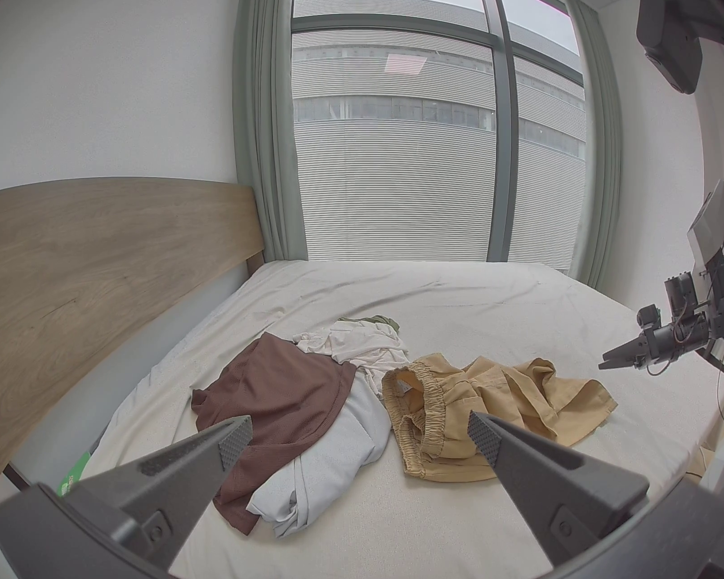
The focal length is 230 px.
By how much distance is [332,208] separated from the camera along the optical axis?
1437mm

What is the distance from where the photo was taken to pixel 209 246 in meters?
0.81

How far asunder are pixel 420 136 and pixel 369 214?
0.61 m

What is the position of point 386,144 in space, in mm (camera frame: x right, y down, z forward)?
(159, -907, 1326)

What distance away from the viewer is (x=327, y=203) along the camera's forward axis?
1.43m

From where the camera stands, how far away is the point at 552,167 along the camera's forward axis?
4.173ft

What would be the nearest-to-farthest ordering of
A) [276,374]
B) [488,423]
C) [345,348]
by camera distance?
1. [488,423]
2. [276,374]
3. [345,348]

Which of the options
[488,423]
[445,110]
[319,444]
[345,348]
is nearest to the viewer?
[488,423]

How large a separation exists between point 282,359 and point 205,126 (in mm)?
1116

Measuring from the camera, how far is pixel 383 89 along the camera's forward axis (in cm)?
120.2

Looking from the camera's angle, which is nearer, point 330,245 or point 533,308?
point 533,308

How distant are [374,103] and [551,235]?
1537 mm

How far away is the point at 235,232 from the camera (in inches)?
40.60

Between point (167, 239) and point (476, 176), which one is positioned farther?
point (476, 176)

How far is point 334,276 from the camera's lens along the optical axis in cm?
112.8

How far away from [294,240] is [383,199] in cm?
61.4

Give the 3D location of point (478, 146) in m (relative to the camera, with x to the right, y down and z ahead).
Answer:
(0.788, -0.968, 1.343)

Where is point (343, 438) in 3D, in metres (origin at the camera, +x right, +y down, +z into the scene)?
(-0.027, 0.220, 0.305)

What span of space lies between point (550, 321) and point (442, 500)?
744 mm

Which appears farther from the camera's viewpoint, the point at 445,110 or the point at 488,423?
the point at 445,110

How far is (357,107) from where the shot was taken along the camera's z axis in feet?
4.07

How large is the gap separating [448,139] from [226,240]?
4.722 ft

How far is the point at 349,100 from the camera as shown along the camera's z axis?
4.013 feet
